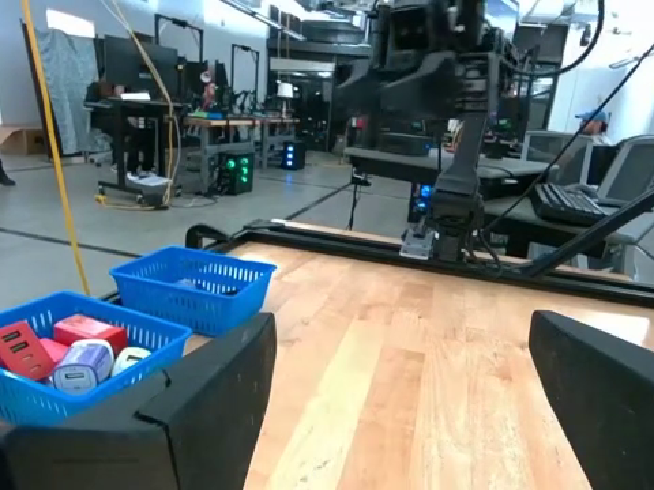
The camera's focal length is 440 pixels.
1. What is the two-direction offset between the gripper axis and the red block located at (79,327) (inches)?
9.8 inches to the left / 5.2 inches down
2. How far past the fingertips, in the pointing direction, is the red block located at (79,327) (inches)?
8.9 inches
